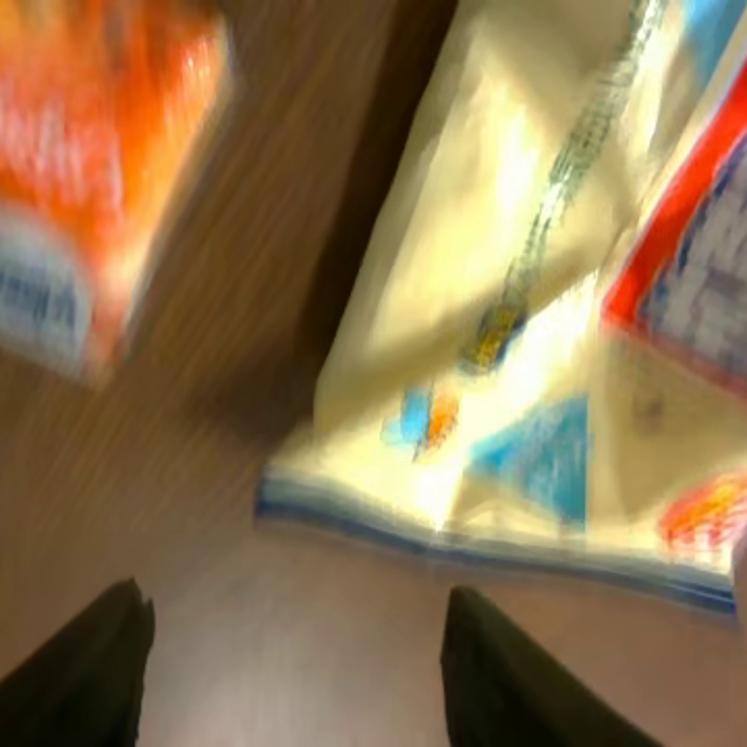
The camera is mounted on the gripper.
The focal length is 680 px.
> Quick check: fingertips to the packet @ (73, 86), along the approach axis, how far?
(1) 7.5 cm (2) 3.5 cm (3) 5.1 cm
1
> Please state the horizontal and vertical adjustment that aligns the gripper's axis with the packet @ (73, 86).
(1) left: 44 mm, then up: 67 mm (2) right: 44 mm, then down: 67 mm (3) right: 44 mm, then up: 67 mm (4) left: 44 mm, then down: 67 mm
1
